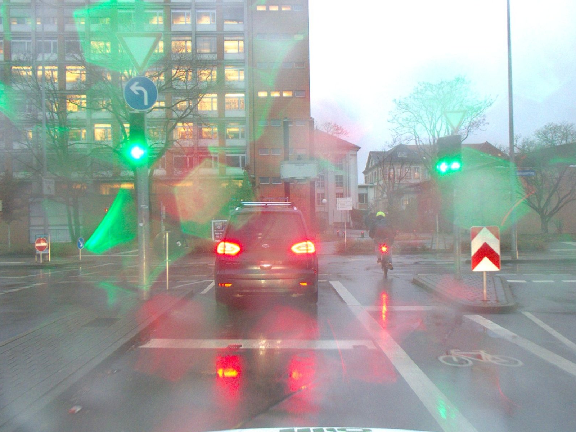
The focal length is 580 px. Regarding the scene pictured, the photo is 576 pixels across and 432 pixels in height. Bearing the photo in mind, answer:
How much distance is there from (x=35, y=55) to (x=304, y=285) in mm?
5746

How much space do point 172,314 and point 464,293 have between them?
503 centimetres

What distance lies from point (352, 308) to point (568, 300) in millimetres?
3636

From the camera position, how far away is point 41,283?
1029 inches

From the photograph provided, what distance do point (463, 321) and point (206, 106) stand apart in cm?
585

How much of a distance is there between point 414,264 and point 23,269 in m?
20.9

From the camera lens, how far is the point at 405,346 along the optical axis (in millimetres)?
10319

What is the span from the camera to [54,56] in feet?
32.5

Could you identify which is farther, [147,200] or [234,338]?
[147,200]

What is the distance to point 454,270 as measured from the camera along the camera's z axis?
10276mm

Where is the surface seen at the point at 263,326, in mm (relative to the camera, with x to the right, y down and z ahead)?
(-399, 1698, 9411)

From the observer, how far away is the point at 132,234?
62652 millimetres

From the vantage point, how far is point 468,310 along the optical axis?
1015 centimetres

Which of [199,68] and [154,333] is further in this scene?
[199,68]

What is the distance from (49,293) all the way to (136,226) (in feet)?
120

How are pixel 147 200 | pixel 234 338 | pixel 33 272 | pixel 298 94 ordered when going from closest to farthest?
pixel 234 338
pixel 33 272
pixel 147 200
pixel 298 94

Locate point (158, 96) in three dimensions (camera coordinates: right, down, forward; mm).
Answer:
(-2308, -2025, 10364)

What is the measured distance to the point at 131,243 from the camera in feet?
170

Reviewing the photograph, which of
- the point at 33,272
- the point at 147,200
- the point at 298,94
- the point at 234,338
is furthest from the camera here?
the point at 298,94

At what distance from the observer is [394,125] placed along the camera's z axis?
1355 centimetres

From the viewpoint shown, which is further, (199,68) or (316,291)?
(199,68)

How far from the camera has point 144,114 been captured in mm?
10386

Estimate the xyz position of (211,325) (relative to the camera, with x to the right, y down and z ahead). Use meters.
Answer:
(-1.21, 1.65, 9.21)
